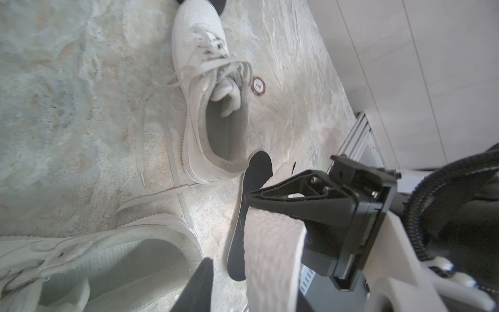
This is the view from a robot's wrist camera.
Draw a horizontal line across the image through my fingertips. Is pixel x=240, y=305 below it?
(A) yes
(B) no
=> A
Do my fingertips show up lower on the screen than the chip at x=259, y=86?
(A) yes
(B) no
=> A
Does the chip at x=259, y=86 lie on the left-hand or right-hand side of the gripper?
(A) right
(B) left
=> A
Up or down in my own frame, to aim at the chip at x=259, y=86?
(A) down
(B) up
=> B
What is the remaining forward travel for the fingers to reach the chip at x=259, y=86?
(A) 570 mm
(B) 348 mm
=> B
